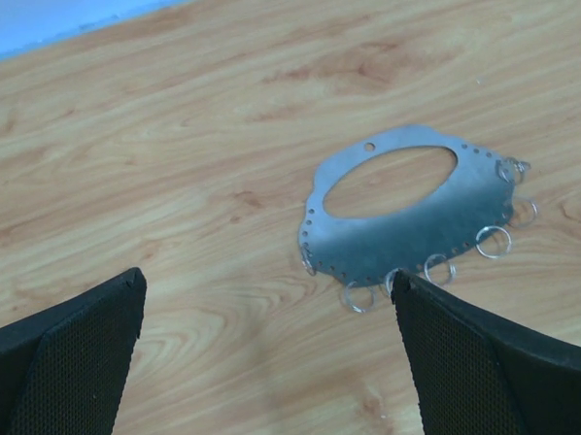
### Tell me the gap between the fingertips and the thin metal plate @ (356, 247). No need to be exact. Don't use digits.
Seven inches

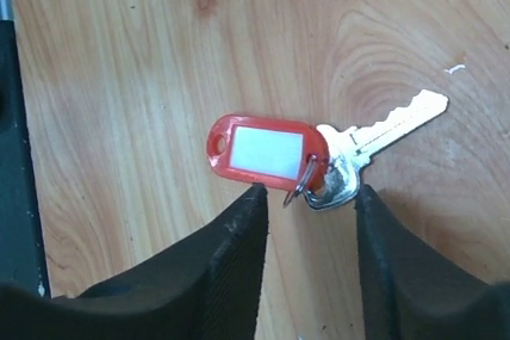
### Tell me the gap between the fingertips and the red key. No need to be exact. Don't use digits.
One inch

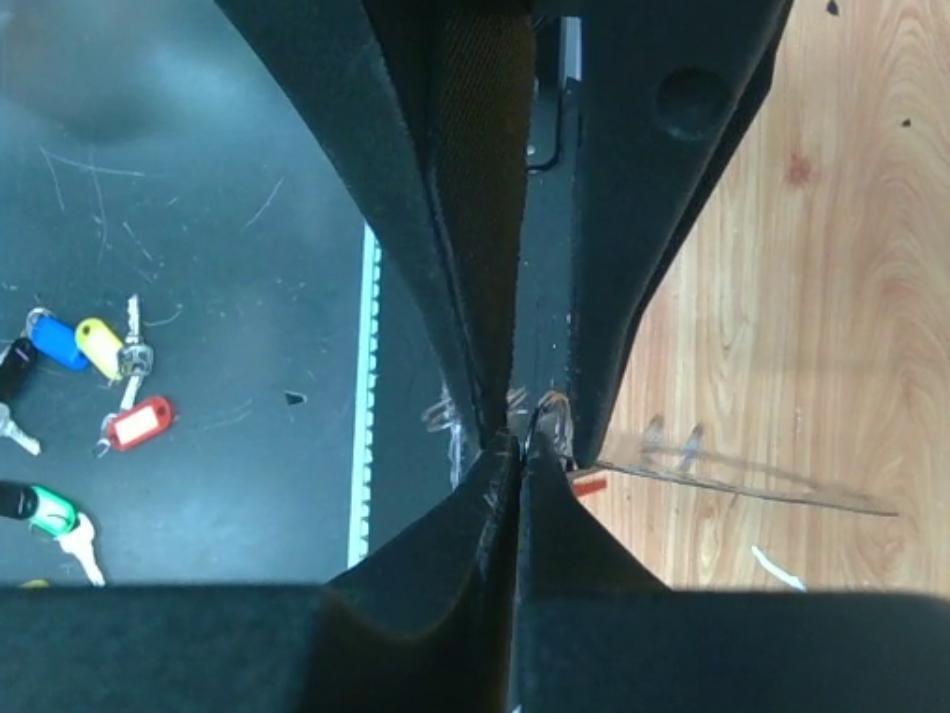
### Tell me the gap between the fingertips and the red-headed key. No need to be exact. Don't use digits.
Seventeen inches

